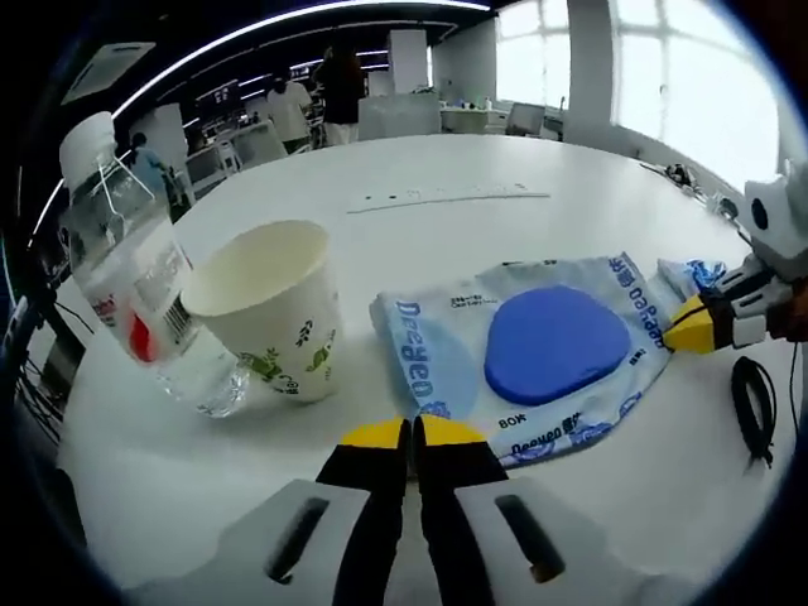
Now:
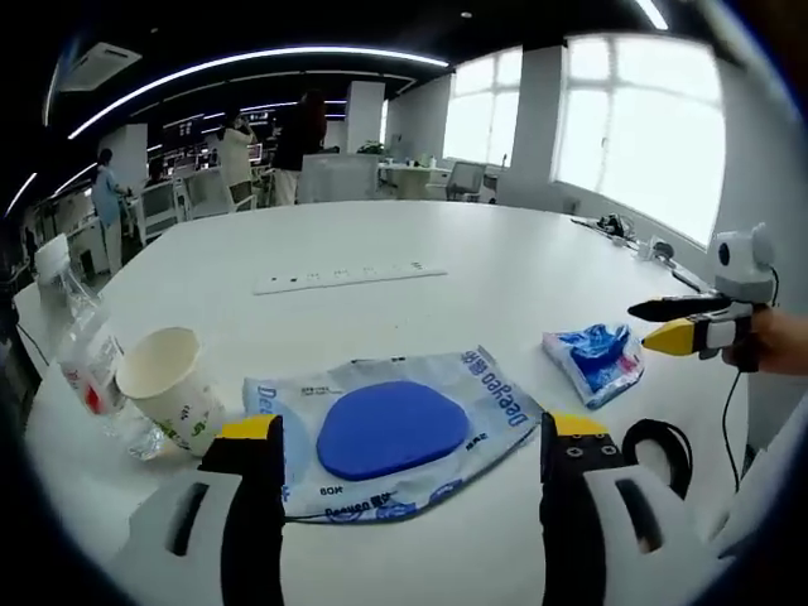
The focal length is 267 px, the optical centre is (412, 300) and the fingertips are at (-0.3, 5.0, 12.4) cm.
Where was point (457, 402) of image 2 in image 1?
[615, 312]
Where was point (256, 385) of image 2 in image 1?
[394, 300]
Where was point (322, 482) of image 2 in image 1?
[499, 413]
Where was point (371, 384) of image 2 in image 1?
[528, 290]
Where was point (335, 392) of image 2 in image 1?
[489, 301]
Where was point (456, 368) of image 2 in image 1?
[606, 276]
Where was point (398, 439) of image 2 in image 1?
[576, 350]
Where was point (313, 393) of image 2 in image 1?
[465, 303]
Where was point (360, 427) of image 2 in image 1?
[533, 337]
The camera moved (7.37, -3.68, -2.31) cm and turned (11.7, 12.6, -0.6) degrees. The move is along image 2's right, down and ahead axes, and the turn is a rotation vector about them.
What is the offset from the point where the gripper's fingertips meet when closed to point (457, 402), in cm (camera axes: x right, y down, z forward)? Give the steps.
Same point in image 1: (615, 312)
Lens distortion: too large to triangulate
Depth ≈ 20.2 cm
Right of the camera ≈ 3.6 cm
Down from the camera ≈ 8.2 cm
From the fingertips = (right, down, depth) - fingertips = (3.6, 8.2, 20.2) - (-0.3, 5.0, 12.4) = (3.9, 3.2, 7.8) cm
If I closed now, would that point be between the fingertips? no
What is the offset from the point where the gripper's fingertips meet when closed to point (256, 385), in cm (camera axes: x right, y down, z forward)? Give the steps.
Same point in image 1: (394, 300)
Lens distortion: too large to triangulate
Depth ≈ 17.0 cm
Right of the camera ≈ -11.8 cm
Down from the camera ≈ 6.5 cm
From the fingertips = (right, down, depth) - fingertips = (-11.8, 6.5, 17.0) - (-0.3, 5.0, 12.4) = (-11.5, 1.5, 4.6) cm
If I closed now, would that point be between the fingertips? no
